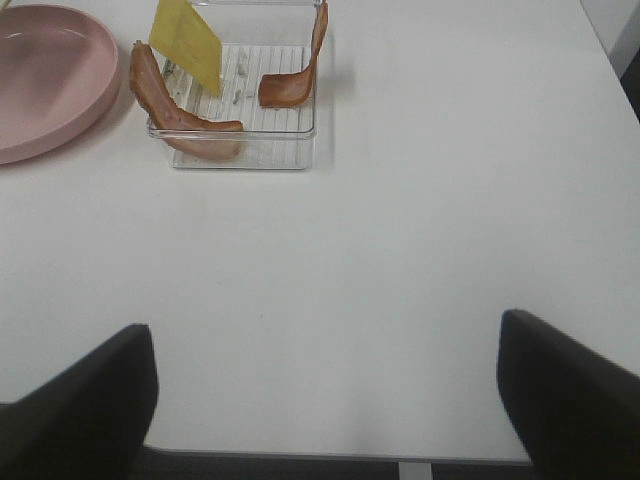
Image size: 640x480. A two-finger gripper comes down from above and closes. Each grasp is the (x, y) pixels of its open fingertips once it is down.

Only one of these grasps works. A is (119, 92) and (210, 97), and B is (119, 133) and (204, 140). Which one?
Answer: A

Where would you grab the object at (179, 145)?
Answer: [[121, 95], [207, 100]]

